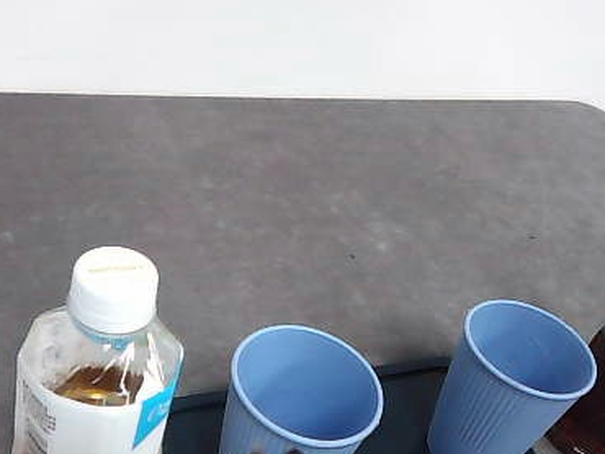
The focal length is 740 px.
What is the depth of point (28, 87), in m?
0.75
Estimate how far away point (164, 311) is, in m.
0.57
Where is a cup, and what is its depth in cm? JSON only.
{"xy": [517, 394], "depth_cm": 44.0}
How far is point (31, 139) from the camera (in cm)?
69.7
